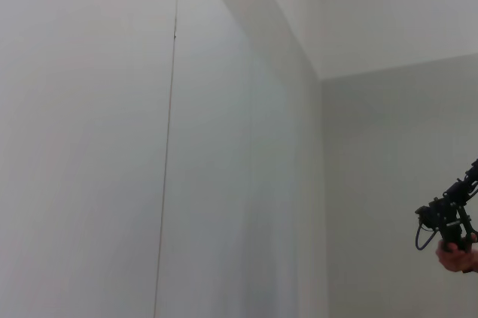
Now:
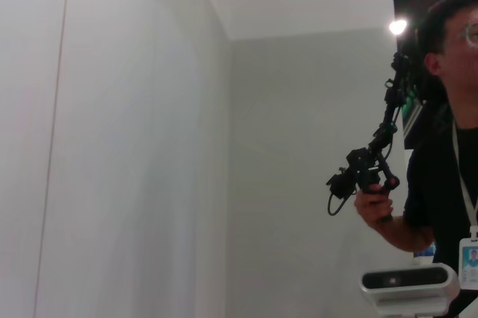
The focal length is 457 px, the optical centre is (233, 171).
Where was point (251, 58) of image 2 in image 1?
[343, 95]
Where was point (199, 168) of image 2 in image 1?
[296, 207]
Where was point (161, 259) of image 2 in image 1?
[263, 299]
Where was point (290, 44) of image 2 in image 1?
[384, 78]
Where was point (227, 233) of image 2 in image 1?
[327, 273]
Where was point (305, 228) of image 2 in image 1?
[412, 268]
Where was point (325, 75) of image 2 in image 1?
[424, 106]
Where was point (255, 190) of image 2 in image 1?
[355, 228]
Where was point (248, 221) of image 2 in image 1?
[349, 261]
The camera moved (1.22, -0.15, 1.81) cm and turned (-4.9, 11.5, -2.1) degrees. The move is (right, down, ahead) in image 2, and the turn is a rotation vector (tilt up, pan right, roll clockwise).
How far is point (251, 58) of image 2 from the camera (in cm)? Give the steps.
Match in image 1: (343, 95)
Lens distortion: small
Without the rotation = (343, 95) rotated by (4.9, -11.5, 2.1) degrees = (254, 59)
Shift in x = 254 − 251 = 3 px, too small to triangulate
Depth by eye ≈ 186.0 cm
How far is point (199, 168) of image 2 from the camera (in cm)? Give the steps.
Match in image 1: (296, 207)
Lens distortion: small
Without the rotation = (296, 207) rotated by (4.9, -11.5, 2.1) degrees = (203, 168)
Shift in x = 203 − 199 = 4 px, too small to triangulate
Depth by eye ≈ 140.4 cm
